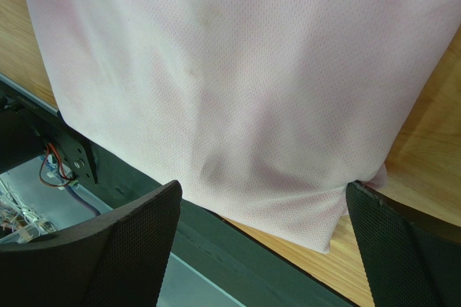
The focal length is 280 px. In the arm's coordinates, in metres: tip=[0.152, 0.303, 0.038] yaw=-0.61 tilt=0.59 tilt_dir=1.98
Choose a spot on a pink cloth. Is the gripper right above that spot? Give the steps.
Pink cloth: at (246, 94)
Spot straight below the gripper: (277, 169)
Gap right in the image ~ -0.021 m
Gap up in the image ~ 0.040 m
Image right, in the arm's axes = (cos(yaw), sin(yaw)) = (cos(-0.61), sin(-0.61)) = (0.820, -0.573)
Image up, in the arm's axes = (-sin(yaw), cos(yaw)) = (0.573, 0.820)
Move = gap right * image right + gap up * image up = -0.021 * (0.820, -0.573) + 0.040 * (0.573, 0.820) = (0.006, 0.045) m
New position = tip + move = (0.152, 0.303) + (0.006, 0.045) = (0.158, 0.348) m
Length of the move = sqrt(0.006**2 + 0.045**2) = 0.045 m
Lined up (within 0.02 m)? 0.045 >= 0.02, so no
